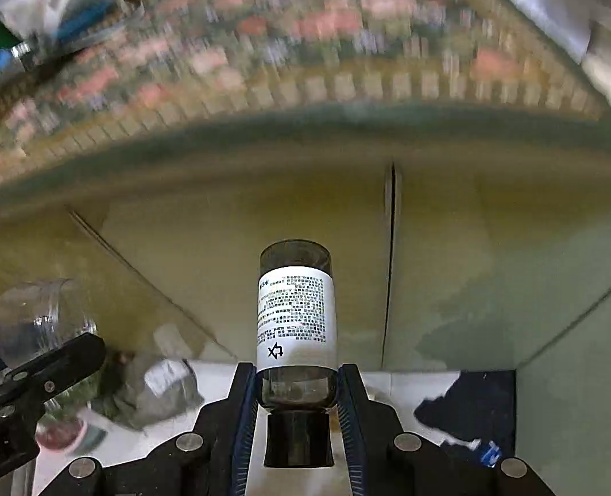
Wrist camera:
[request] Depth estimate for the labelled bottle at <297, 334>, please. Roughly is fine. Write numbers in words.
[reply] one hundred thirteen millimetres
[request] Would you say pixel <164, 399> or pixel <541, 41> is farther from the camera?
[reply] pixel <164, 399>
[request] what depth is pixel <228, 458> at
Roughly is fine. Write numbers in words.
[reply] seventy-two millimetres
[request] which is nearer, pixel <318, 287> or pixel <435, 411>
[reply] pixel <318, 287>
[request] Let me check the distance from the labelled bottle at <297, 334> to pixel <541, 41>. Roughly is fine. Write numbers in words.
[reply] three hundred fifty-one millimetres
